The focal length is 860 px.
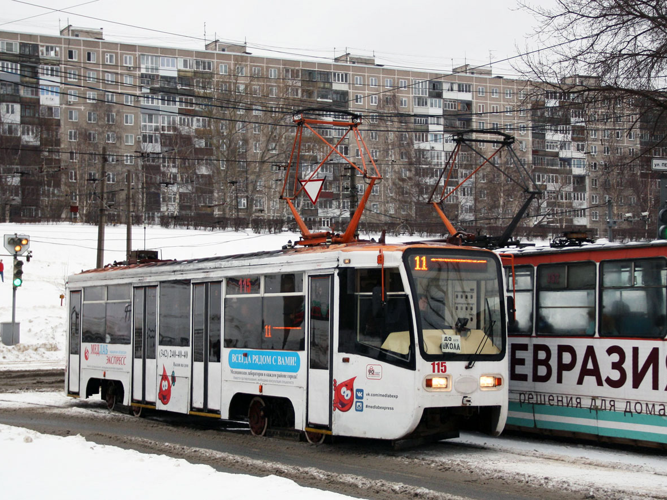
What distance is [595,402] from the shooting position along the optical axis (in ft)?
38.1

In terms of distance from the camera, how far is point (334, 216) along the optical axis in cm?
7675

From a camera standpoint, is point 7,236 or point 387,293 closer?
point 387,293

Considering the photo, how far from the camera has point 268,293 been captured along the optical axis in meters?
12.3

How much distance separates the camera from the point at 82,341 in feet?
57.1

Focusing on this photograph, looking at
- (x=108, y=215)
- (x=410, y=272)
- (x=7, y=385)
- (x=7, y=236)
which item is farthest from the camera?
(x=108, y=215)

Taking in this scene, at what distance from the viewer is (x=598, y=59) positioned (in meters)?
18.0

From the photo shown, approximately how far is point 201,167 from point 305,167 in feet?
33.3

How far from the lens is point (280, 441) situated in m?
11.9

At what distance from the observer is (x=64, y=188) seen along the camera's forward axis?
245 feet

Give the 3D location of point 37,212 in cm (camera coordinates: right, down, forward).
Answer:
(-2638, -334, 7661)

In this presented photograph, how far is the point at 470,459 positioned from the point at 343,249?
3.06m

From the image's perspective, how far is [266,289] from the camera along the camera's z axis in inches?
486

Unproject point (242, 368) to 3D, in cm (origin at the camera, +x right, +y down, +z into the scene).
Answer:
(-135, 174, 1266)

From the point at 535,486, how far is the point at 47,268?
145 feet

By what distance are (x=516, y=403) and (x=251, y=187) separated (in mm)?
58874

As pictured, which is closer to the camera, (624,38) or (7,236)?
(624,38)

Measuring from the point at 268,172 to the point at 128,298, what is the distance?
55.6m

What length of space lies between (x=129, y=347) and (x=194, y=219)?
5002 cm

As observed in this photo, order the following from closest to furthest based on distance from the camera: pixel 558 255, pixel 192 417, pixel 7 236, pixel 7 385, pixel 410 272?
1. pixel 410 272
2. pixel 558 255
3. pixel 192 417
4. pixel 7 385
5. pixel 7 236

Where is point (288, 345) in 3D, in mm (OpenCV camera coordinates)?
(-624, 1311, 11806)

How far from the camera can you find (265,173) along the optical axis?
7082 centimetres

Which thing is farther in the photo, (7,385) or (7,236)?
(7,236)
